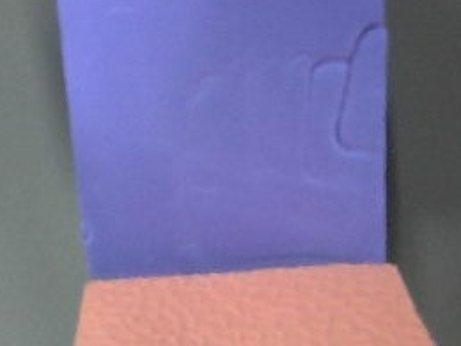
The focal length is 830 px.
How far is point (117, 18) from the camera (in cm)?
15.2
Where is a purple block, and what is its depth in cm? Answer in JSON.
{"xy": [229, 66], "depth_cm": 15.1}
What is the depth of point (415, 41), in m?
0.204
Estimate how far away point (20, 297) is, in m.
0.236
